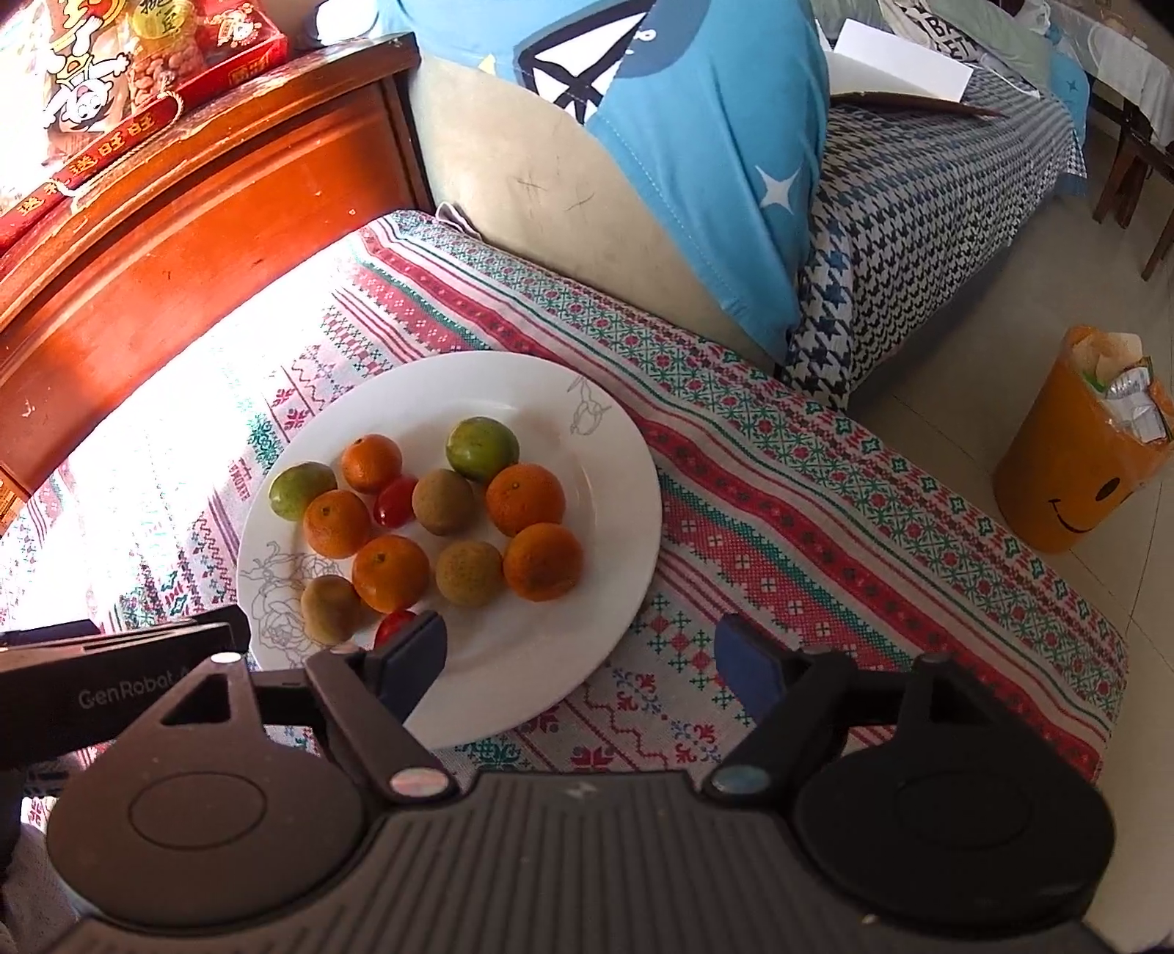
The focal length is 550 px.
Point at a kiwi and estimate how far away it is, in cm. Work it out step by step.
Location: (442, 498)
Opposite edges: (413, 513), (472, 491)
Size in pixels = sqrt((472 - 413)**2 + (513 - 491)**2) = 63 px
True size ~ 2.7 cm
Depth = focal length * true size / size in pixels = 550 * 2.7 / 63 = 23.6 cm
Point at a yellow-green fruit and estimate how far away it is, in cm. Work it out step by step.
Location: (470, 581)
Opposite edges: (435, 574), (502, 574)
Size in pixels = 502 - 435 = 67 px
True size ~ 2.6 cm
Depth = focal length * true size / size in pixels = 550 * 2.6 / 67 = 21.3 cm
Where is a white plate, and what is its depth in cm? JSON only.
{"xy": [515, 654], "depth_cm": 20.1}
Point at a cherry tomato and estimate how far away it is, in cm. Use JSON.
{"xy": [393, 505], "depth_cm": 23.4}
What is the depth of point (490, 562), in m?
0.20
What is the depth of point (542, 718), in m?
0.19
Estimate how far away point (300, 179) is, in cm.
32.3
